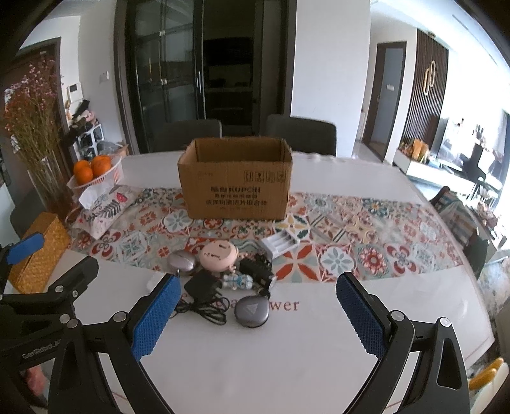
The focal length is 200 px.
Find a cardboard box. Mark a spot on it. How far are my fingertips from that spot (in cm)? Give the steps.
Where the fingertips would meet: at (259, 273), depth ~ 12.9 cm
Cardboard box: at (229, 177), depth ~ 37.3 cm
Ahead = object depth - fingertip depth = 37.3 - 12.9 = 24.4 cm
Right of the fingertips ~ -5.7 cm
Down from the fingertips ~ -11.8 cm
Total distance = sqrt(ahead**2 + right**2 + down**2) = sqrt(24.4**2 + (-5.7)**2 + (-11.8)**2) = 27.7 cm
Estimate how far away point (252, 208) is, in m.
0.430
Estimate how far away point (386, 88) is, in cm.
246.7
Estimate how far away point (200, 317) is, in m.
0.285
